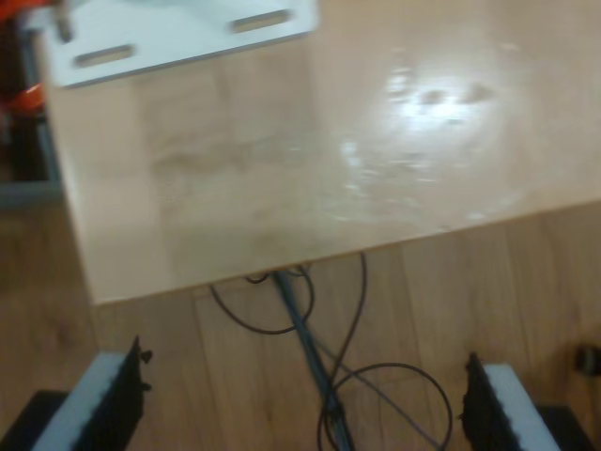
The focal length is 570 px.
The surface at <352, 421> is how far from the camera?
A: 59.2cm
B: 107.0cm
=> B: 107.0cm
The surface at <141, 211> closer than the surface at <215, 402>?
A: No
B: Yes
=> B: Yes
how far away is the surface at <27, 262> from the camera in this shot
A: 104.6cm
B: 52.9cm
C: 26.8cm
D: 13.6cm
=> A: 104.6cm
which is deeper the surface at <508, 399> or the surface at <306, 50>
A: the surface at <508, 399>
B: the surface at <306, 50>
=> B: the surface at <306, 50>
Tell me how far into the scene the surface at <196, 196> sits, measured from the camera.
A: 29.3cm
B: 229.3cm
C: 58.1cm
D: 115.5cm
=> A: 29.3cm
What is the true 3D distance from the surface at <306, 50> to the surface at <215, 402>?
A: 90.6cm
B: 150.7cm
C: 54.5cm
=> A: 90.6cm
